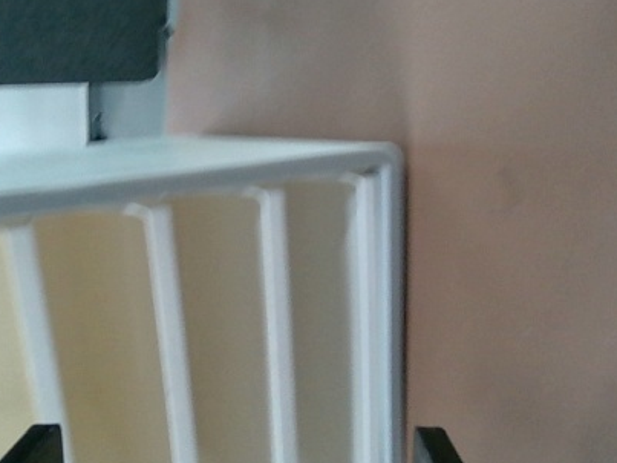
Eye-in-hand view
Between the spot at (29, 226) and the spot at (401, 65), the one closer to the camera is the spot at (29, 226).
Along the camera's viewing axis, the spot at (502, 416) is 33.2 centimeters out.
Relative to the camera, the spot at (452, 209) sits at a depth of 34.4 centimeters.
